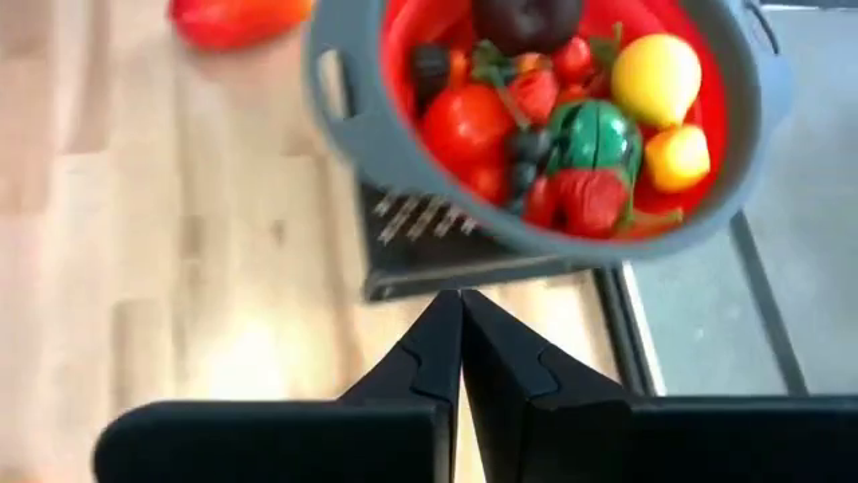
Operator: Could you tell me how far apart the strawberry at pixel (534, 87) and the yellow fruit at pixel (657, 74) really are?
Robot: Around 2.7 in.
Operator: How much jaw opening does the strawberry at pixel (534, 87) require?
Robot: Around 0.9 in.
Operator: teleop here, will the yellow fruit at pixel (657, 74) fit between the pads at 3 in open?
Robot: Yes.
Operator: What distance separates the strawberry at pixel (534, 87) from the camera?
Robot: Around 8.3 in.
